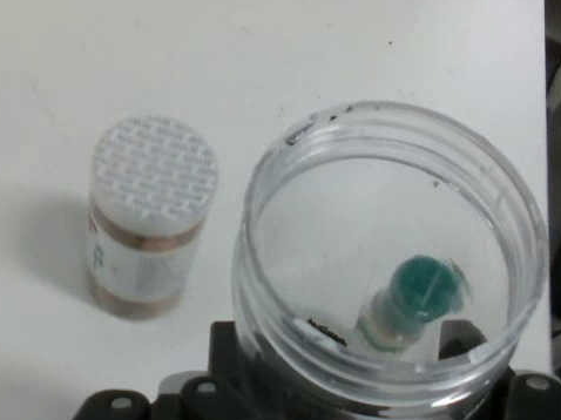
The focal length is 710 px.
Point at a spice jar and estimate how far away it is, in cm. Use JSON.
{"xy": [154, 168], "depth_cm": 35.7}
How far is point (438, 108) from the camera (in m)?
0.585
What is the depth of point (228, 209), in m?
0.497
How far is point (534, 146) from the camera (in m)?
0.587
